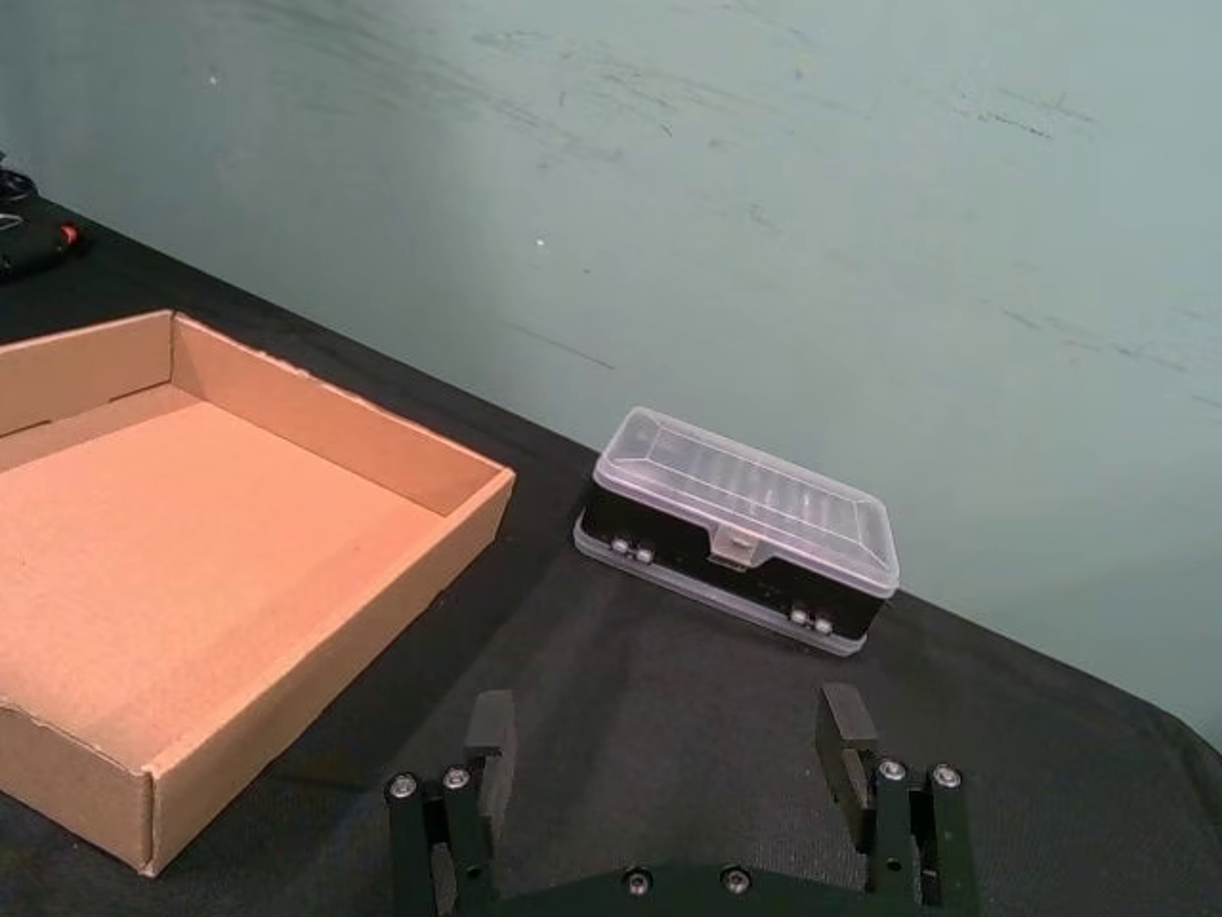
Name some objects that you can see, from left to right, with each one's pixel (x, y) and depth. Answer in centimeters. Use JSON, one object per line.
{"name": "brown cardboard box", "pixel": [205, 537], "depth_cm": 30.4}
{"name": "clear plastic storage box", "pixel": [760, 537], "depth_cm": 35.8}

